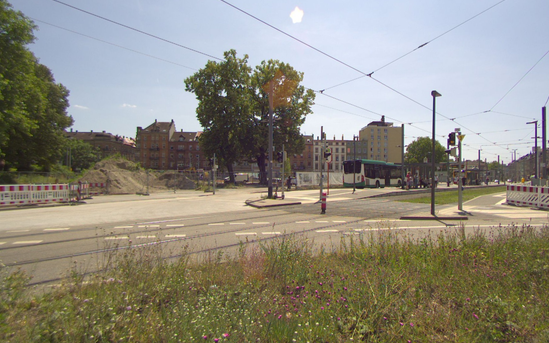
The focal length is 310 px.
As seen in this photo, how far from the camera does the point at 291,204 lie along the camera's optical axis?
15835 millimetres

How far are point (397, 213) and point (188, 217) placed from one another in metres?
8.02

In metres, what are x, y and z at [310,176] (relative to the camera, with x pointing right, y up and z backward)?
(4.40, -0.54, -38.15)

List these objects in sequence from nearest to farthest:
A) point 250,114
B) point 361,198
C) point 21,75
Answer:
point 361,198 < point 21,75 < point 250,114

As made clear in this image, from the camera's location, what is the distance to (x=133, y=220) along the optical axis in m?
10.0

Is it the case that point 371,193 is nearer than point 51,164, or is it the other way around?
point 371,193

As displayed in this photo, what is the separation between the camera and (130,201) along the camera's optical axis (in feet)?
60.0

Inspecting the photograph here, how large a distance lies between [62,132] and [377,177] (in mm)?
41420

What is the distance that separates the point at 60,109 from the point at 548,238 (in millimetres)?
49751

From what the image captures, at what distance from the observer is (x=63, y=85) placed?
38.8m

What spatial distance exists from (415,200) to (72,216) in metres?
17.7

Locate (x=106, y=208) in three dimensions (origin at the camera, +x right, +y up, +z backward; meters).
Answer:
(-7.43, -1.57, -13.96)

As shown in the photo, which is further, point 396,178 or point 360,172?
point 396,178

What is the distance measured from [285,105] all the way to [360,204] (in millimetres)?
38571

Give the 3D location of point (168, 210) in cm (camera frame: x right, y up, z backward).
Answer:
(-433, -154, -1282)

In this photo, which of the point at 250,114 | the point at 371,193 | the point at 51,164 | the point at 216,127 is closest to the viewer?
the point at 371,193

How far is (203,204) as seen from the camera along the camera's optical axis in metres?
15.7

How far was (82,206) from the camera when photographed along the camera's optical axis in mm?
15154

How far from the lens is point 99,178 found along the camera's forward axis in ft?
97.8

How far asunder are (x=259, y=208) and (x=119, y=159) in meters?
34.1

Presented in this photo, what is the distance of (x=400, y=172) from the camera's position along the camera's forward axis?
34.9m

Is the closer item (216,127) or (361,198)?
(361,198)

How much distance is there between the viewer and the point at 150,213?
11719 mm
